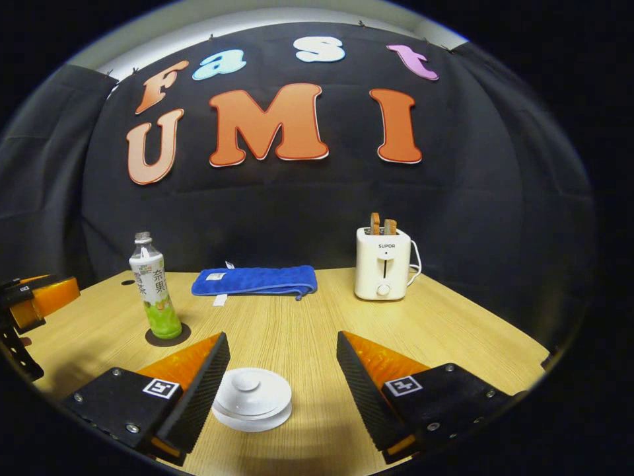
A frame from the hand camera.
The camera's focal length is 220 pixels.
Query: How far is the folded blue towel at [255, 280] from me, looking through this camera?
a. 0.53 meters
b. 0.28 meters
c. 1.00 meters
d. 0.15 meters
Result: a
Query: Estimate how far from the lens the white teacup at [252, 399] is.
a. 0.06 meters
b. 0.13 meters
Result: b
Query: whether pixel [411, 301] is farther from the viewer than pixel [434, 203]
a. No
b. Yes
Result: a
Query: Work out how far the cream toaster at [382, 264] is from the camera's viewpoint.
a. 0.45 meters
b. 0.92 meters
Result: a
